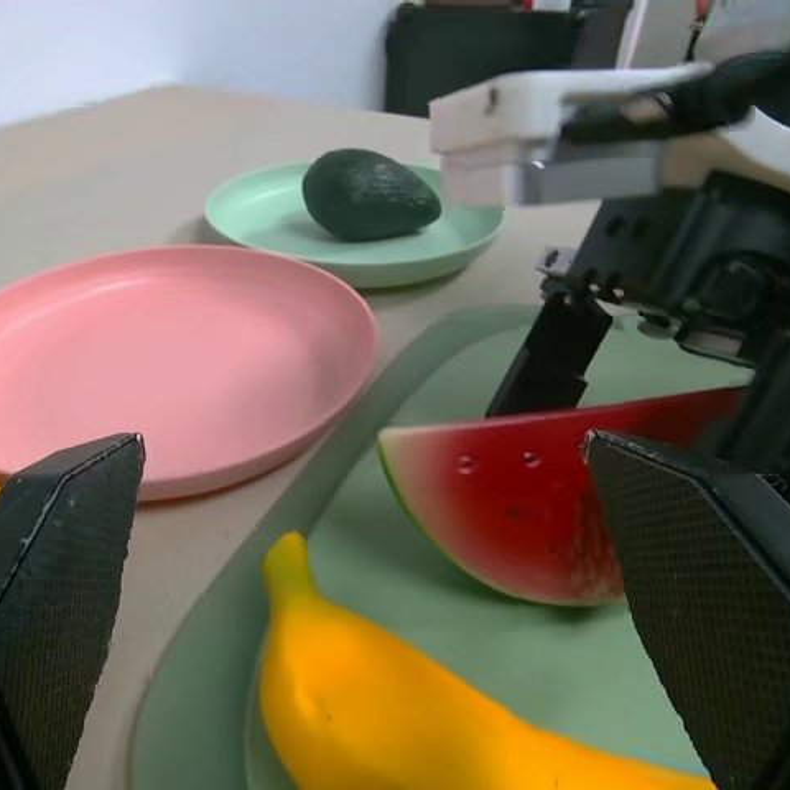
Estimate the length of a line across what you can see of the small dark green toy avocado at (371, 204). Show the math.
Real span ≈ 5.2 cm
Opposite edges: (371, 152), (371, 241)
Span in pixels = 241 − 152 = 89 px
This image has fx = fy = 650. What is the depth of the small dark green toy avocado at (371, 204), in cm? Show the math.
Distance = focal length × real span ÷ span in pixels = 650 × 5.2 ÷ 89 = 38.0 cm
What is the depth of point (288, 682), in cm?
13.0
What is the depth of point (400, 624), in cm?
18.6
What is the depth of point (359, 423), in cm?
25.6
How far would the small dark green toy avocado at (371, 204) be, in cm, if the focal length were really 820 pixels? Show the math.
Distance = focal length × real span ÷ span in pixels = 820 × 5.2 ÷ 89 = 47.9 cm
